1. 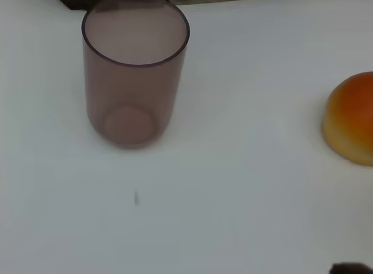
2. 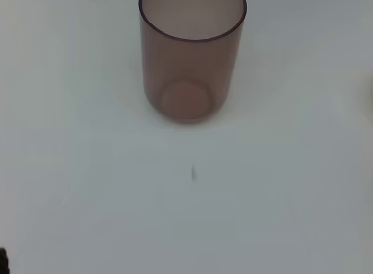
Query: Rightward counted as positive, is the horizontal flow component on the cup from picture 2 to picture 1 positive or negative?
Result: negative
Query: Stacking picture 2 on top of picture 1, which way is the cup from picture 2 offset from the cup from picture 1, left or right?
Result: right
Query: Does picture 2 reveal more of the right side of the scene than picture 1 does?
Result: no
